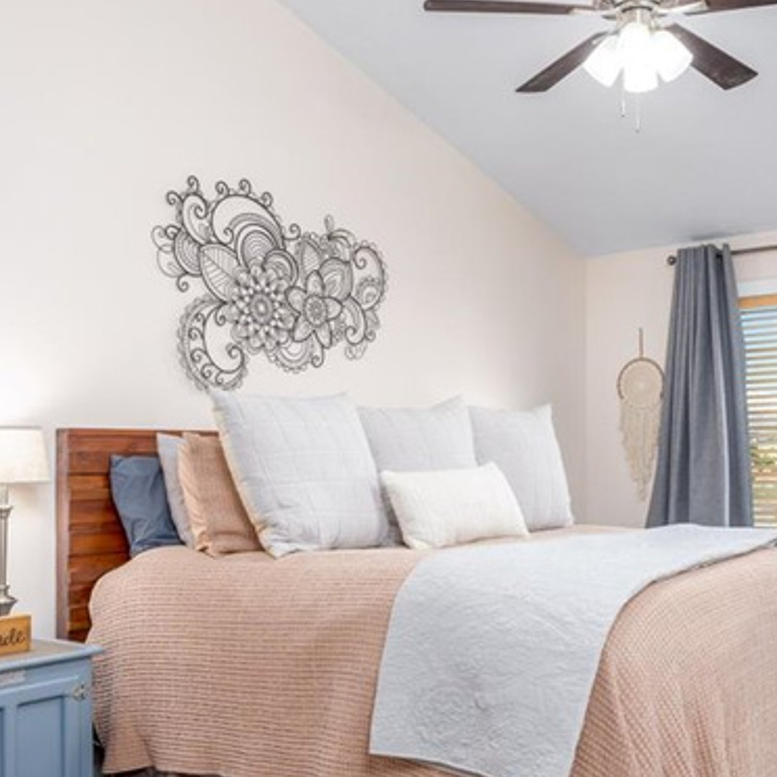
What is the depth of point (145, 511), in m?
3.22
